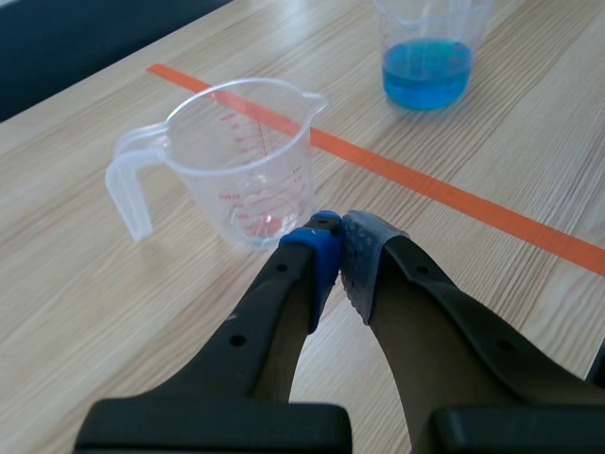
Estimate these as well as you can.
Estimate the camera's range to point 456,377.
Roughly 72 millimeters from the viewpoint.

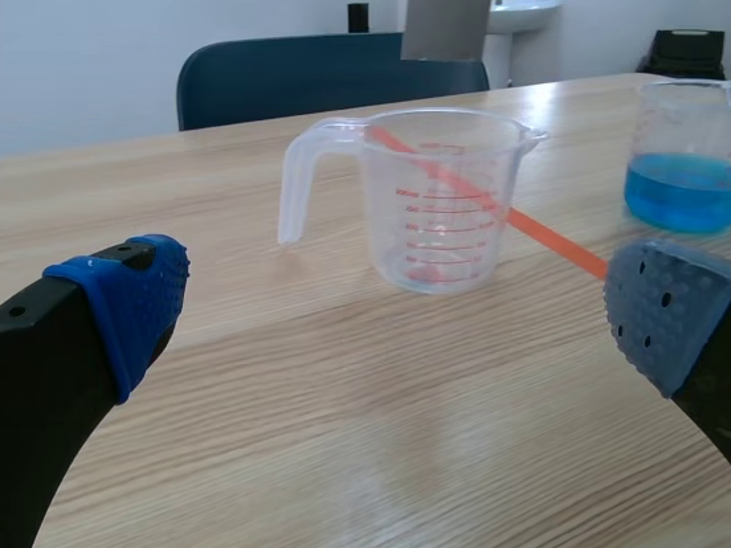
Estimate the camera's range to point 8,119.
Roughly 1404 millimeters from the viewpoint.

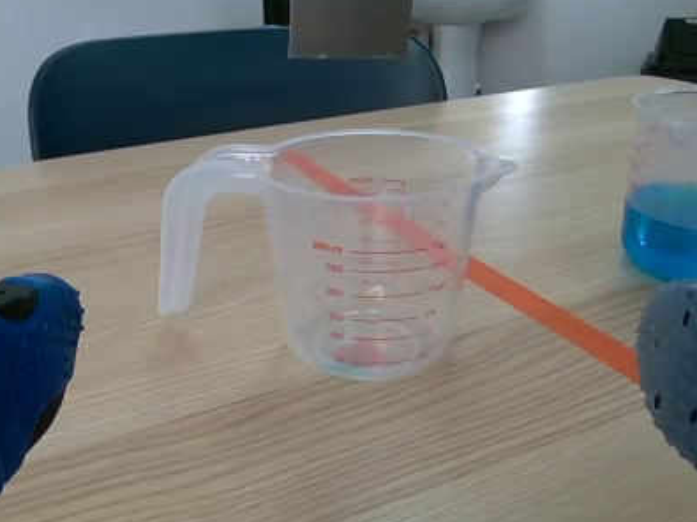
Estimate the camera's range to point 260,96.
Roughly 749 millimeters from the viewpoint.

